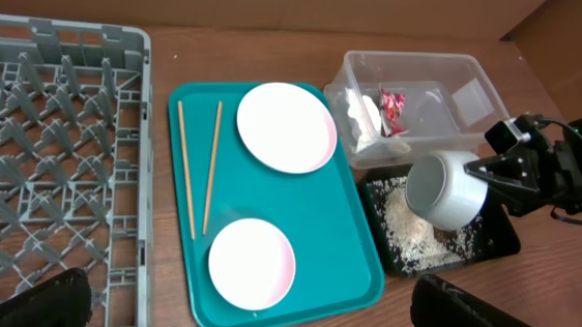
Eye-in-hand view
The pink plate located at x=250, y=258 closer than 8 inches to the fingertips? (yes/no)
Answer: No
Would the cup located at x=445, y=192 remain out ahead of the end effector after it moves 5 inches forward? (yes/no)
Answer: Yes
can u tell if the cup located at x=445, y=192 is left or right of gripper
Tell me briefly.
Answer: Looks like right.
